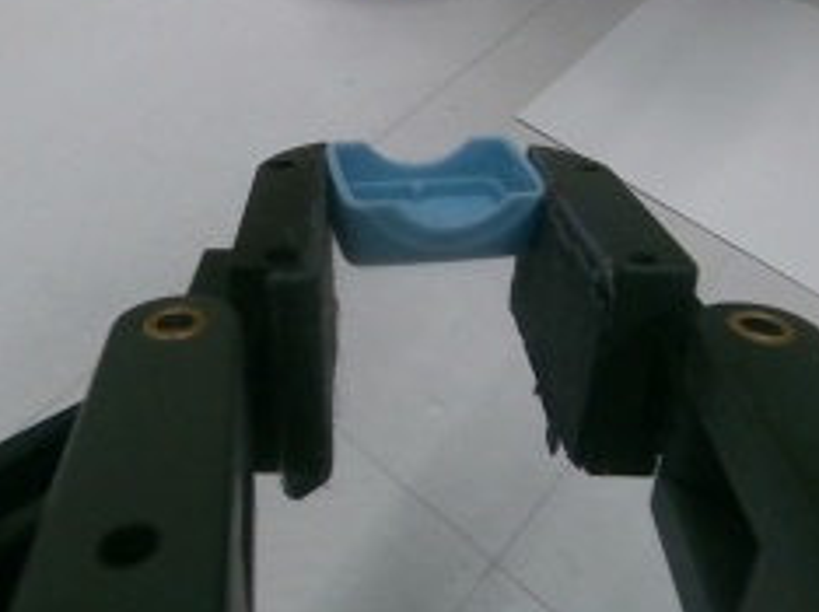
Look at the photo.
the small blue tray-shaped cap real-world length (mm)	28
measured depth of the small blue tray-shaped cap (mm)	106
